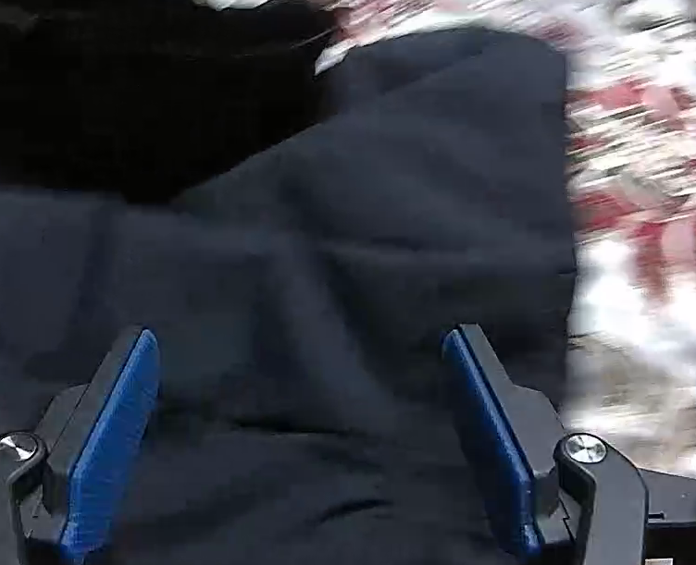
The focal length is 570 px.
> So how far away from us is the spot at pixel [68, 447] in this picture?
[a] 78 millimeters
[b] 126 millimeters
a
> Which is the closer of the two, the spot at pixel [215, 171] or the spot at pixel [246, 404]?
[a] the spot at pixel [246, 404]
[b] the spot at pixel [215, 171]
a
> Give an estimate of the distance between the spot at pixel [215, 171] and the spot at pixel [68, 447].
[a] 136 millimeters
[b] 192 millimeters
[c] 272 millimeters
b
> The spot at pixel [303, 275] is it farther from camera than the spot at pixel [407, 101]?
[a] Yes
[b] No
b
